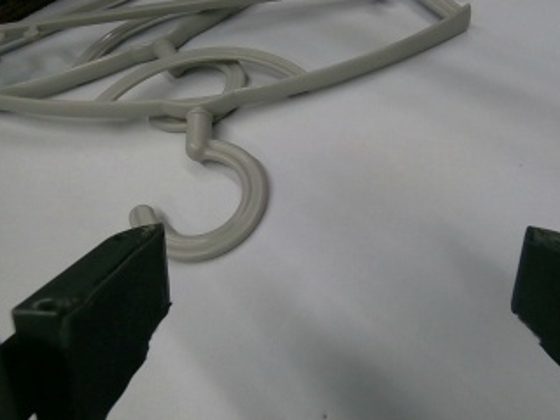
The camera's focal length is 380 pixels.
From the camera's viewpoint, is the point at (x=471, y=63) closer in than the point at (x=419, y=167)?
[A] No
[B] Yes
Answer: A
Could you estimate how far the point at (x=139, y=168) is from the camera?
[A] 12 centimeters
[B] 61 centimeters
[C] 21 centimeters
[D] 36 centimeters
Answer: C
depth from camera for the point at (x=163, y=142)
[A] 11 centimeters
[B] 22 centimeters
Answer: B
